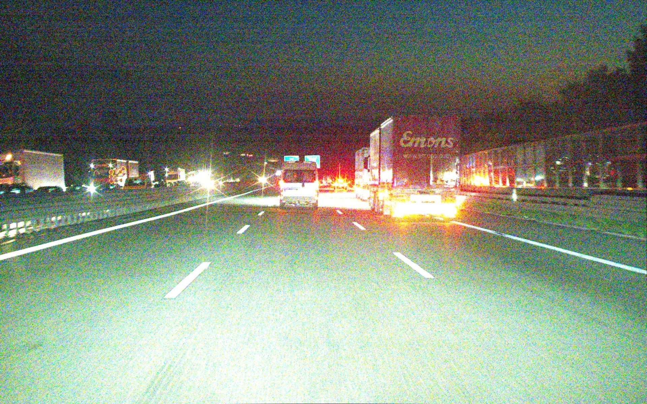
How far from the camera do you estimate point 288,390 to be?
8.52 meters

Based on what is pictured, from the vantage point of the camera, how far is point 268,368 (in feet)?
31.3

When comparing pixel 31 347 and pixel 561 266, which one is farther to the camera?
pixel 561 266

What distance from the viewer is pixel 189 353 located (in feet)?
33.6

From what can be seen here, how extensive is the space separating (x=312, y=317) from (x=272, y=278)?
200 inches

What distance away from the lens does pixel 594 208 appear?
3922 cm

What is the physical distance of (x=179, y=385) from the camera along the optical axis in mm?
8595

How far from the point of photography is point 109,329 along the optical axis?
11738mm

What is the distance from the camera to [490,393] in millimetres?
8425

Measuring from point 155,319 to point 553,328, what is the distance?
4302 millimetres

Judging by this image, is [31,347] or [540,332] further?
[540,332]

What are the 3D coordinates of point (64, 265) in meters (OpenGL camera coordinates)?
(-4.46, -1.17, -20.05)

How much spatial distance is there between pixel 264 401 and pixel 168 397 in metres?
0.71

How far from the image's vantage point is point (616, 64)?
5797cm

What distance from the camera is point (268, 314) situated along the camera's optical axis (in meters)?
13.4

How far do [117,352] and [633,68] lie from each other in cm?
5145

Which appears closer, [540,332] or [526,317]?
[540,332]

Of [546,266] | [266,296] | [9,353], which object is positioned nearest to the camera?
[9,353]

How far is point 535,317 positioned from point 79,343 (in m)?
5.28

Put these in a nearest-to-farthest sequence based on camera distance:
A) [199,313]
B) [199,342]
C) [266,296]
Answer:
[199,342] → [199,313] → [266,296]

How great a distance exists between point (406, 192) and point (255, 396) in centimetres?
3479

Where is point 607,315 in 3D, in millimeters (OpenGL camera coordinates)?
(3359, -1371, -13560)

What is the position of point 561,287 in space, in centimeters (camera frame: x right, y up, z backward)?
(358, -133, -1719)
